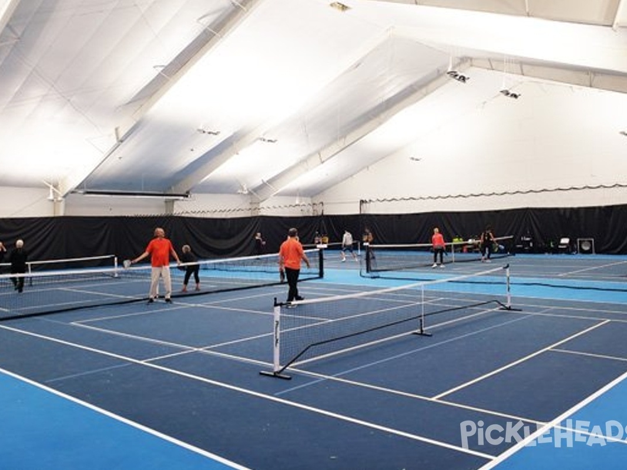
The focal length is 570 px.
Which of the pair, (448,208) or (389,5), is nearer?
(389,5)

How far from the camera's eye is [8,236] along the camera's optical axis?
25.2 metres

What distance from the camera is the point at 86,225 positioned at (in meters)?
27.7

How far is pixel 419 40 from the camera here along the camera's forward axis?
23326 mm

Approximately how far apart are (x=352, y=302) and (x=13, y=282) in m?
12.6

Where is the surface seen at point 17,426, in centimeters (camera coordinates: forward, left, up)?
(572, 298, -193)

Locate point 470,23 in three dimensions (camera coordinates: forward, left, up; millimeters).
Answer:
(13658, -3786, 5111)

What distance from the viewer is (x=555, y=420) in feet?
18.4

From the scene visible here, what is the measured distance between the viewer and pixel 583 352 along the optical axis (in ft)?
27.7

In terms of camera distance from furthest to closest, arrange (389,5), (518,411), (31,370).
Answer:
(389,5) → (31,370) → (518,411)

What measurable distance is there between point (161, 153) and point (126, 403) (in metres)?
21.8

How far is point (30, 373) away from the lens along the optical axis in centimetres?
781

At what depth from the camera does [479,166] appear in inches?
1356

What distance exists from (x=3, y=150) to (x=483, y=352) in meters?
20.7

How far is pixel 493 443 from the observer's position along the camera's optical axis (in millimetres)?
5089

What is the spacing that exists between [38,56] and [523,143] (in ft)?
84.3

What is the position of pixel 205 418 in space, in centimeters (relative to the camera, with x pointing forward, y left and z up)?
(594, 113, -192)

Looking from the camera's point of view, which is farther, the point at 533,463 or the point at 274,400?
the point at 274,400

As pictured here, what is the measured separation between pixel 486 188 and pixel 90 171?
2237 cm

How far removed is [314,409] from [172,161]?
23.7m

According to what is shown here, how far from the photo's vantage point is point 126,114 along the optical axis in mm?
22371

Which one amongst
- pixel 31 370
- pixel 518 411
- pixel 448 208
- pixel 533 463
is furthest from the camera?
pixel 448 208
